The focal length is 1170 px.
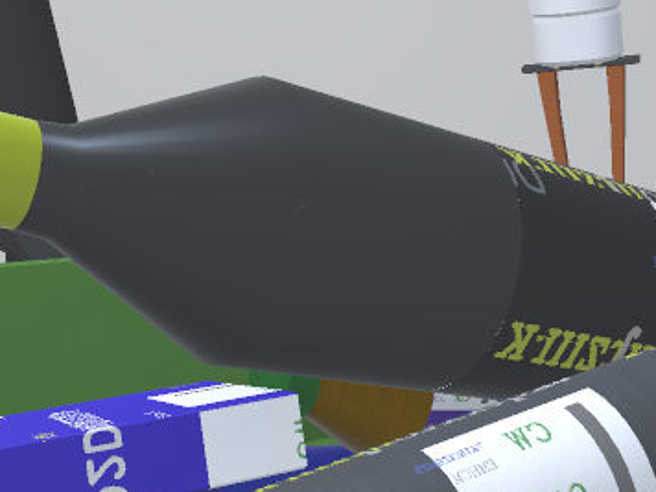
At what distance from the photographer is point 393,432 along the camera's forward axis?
1.432ft

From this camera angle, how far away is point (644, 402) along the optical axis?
0.893 feet

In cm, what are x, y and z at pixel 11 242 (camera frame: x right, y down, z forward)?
(-18.0, -0.2, 70.5)

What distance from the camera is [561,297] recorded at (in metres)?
0.37

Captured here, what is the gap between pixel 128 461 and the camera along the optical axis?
338mm

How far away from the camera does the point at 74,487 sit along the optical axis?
0.33 metres

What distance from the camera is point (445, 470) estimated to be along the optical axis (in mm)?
249

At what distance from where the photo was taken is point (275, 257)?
1.055 feet

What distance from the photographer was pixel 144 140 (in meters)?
0.32

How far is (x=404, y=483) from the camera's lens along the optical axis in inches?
9.67

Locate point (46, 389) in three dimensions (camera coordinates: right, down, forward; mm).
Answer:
(-139, 72, 610)

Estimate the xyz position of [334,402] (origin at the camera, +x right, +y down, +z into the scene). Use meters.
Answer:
(0.003, 0.057, 0.433)
